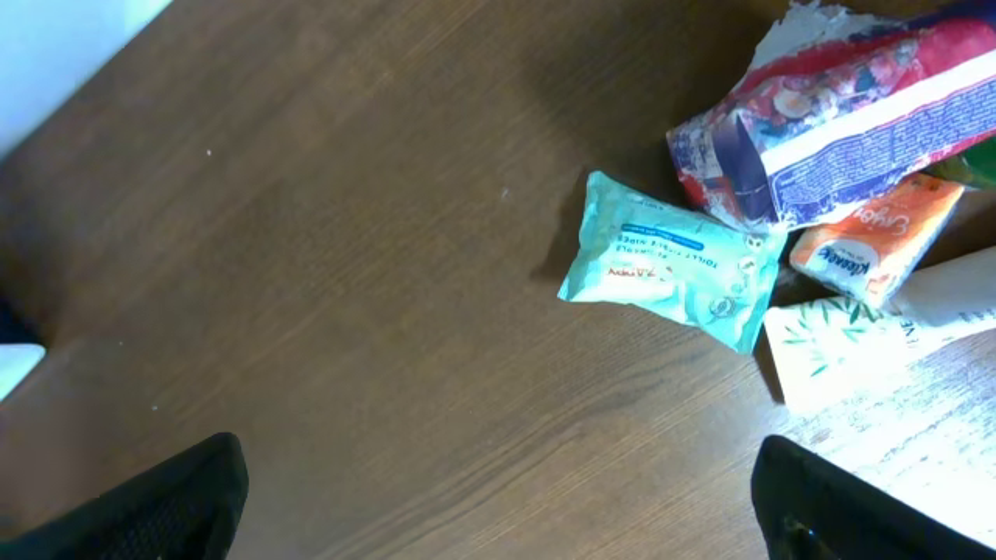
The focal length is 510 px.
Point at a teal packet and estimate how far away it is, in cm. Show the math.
Location: (662, 262)
Endpoints: (579, 235), (770, 292)
Apparent span = sqrt((770 - 579)**2 + (292 - 235)**2) = 199 px
Physical span ~ 11.7 cm
Depth = focal length * physical span / apparent span = 510 * 11.7 / 199 = 30.0 cm
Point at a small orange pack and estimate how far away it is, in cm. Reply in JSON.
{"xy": [859, 254], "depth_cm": 28.0}
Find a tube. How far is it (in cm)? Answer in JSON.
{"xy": [842, 343], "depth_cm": 29.4}
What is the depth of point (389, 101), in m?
0.351
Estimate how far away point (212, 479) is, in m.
0.085
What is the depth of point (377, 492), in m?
0.367
